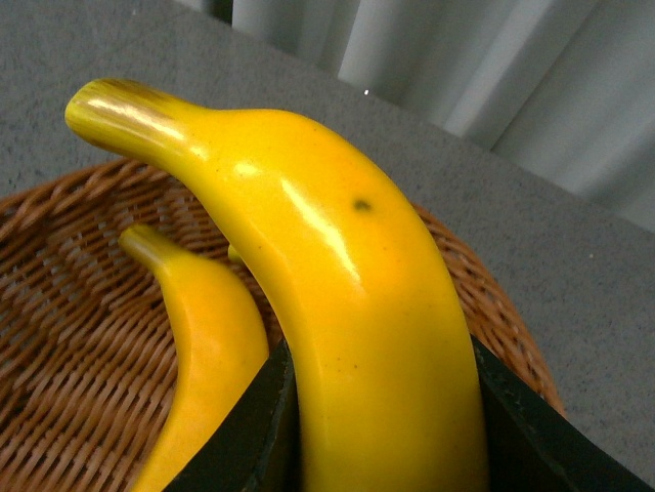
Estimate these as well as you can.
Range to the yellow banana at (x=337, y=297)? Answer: 7.3 cm.
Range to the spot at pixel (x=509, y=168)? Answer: 38.3 cm.
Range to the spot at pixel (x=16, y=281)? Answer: 16.5 cm.
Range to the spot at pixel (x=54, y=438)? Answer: 16.7 cm.
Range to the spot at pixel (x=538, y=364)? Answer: 17.3 cm.
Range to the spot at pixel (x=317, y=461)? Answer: 7.4 cm.
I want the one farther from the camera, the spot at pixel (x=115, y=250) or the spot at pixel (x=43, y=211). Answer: The spot at pixel (x=115, y=250).
